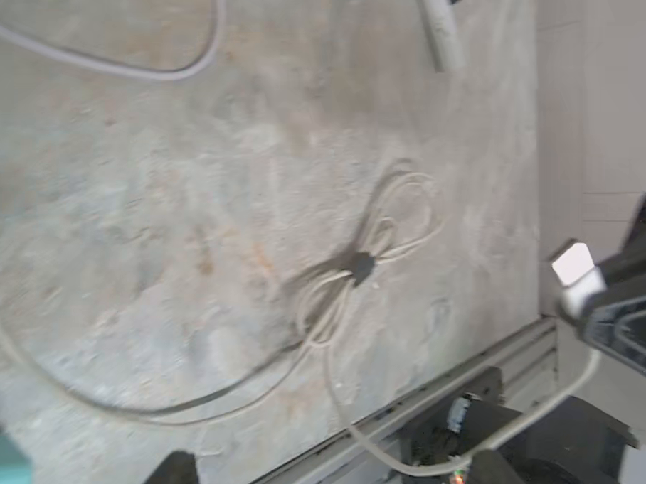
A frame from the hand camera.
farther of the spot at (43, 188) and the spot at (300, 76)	spot at (300, 76)
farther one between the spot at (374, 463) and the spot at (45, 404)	spot at (374, 463)
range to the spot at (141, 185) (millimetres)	253
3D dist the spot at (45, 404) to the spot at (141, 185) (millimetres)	104
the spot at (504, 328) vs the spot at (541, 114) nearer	spot at (504, 328)
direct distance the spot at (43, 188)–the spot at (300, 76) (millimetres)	178
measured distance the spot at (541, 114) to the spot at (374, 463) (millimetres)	530
